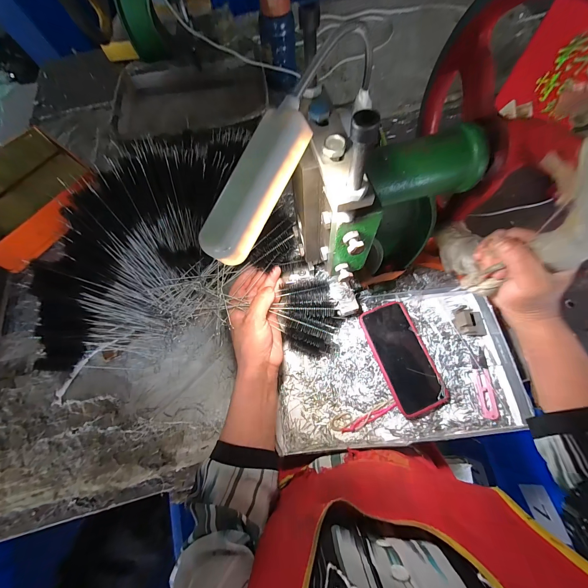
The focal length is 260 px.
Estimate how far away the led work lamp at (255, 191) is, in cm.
13.0
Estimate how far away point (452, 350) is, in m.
0.388
